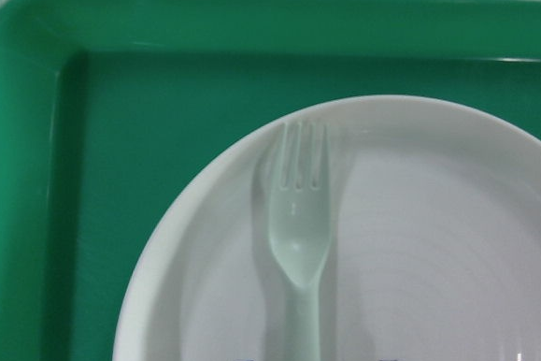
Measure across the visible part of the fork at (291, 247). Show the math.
Real span ≈ 2.2 cm
Edges: (270, 247), (329, 247)
Apparent span = 329 − 270 = 59 px
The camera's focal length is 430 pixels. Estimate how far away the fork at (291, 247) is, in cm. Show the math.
Depth = focal length × real span / apparent span = 430 × 2.2 / 59 = 16.0 cm
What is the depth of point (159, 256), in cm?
14.7
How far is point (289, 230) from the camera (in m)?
0.158
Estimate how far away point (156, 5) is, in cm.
15.1
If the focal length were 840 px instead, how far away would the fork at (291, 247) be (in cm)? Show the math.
Depth = focal length × real span / apparent span = 840 × 2.2 / 59 = 31.3 cm
